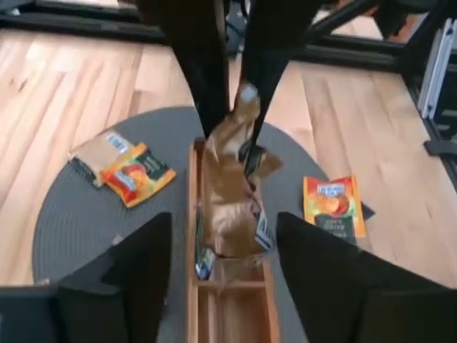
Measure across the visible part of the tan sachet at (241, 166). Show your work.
Real size ≈ 5.7 cm
Endpoints: (238, 258), (244, 84)
Size in pixels = √((244 − 238)² + (258 − 84)²) = 174 px
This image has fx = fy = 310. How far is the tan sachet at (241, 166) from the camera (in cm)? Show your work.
Distance from the camera = focal length × real size ÷ size in pixels = 310 × 5.7 ÷ 174 = 10.2 cm
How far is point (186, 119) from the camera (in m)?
0.449
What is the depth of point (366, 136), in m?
0.470
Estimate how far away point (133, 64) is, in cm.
50.8
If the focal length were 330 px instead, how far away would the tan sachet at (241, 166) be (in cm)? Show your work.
Distance from the camera = focal length × real size ÷ size in pixels = 330 × 5.7 ÷ 174 = 10.8 cm
